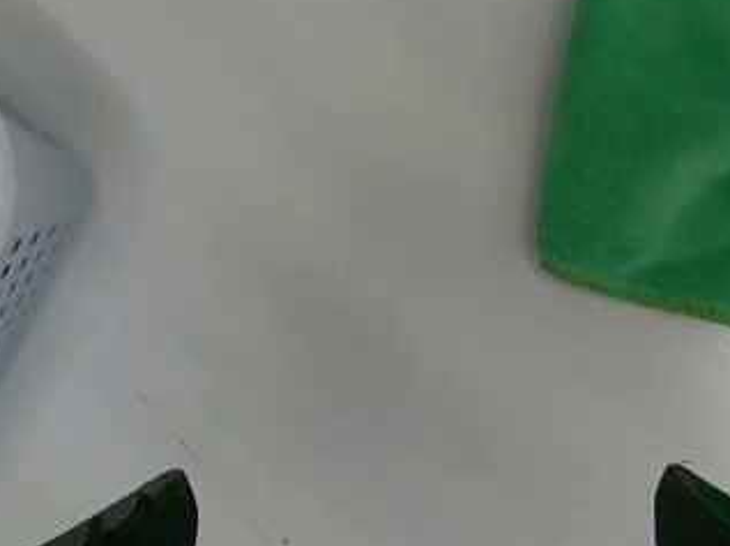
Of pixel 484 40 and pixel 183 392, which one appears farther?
pixel 183 392

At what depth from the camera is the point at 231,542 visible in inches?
14.34

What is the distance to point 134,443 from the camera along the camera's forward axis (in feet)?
1.231

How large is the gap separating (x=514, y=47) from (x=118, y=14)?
155 millimetres

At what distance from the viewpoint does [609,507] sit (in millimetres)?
313

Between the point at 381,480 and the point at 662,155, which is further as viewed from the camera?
the point at 381,480

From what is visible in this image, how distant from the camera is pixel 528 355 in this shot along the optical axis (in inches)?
12.52

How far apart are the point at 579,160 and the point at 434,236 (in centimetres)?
6.0

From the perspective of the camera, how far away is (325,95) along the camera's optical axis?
335 mm

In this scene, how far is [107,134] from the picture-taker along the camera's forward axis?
366 mm

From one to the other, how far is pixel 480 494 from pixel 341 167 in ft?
0.435

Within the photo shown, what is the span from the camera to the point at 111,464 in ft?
1.247

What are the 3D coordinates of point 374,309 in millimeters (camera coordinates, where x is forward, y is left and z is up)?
(336, -4, -14)

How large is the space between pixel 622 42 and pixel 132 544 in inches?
9.30

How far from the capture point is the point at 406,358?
33.3cm

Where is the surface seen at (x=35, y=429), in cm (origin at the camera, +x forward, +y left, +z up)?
(39.1, 14.2, -6.8)
